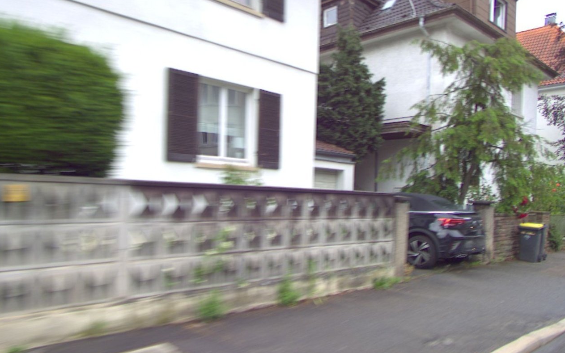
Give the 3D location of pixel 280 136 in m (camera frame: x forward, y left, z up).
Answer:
(10.00, 0.06, 0.86)

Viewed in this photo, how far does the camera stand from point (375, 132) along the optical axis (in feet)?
48.4

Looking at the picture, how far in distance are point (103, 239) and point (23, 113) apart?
4.21 ft

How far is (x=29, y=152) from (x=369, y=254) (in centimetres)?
584

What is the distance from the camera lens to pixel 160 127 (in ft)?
25.9

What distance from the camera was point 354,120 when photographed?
1453cm

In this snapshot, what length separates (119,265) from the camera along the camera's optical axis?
4190 millimetres

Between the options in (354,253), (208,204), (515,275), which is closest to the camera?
(208,204)

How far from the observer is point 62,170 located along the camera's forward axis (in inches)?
153

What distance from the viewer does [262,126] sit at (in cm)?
961

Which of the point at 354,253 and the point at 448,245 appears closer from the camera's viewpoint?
the point at 354,253

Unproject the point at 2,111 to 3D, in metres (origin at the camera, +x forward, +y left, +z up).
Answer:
(3.34, 2.22, 0.50)

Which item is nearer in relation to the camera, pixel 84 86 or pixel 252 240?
pixel 84 86

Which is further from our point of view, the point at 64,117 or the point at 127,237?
the point at 127,237

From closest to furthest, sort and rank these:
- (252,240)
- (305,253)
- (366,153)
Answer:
(252,240), (305,253), (366,153)

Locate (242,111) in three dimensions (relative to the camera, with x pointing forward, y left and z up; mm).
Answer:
(9920, 895, 1380)

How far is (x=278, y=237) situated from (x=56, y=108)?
3.10 m

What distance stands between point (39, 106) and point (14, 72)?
0.30 metres

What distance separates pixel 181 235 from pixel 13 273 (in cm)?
168

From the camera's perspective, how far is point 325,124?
15.7 metres

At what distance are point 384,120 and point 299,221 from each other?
32.3ft

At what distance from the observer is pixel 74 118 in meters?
3.82

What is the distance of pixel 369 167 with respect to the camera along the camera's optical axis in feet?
57.6
